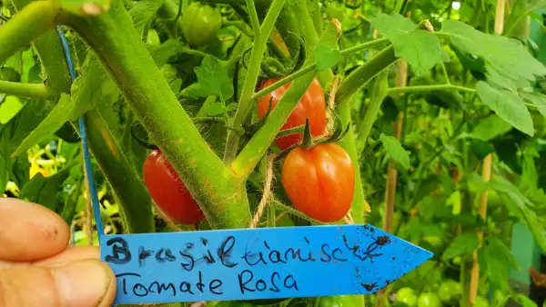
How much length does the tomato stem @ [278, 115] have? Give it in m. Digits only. 0.073
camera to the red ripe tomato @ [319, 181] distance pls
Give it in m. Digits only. 0.340
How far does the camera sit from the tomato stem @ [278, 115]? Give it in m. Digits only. 0.323
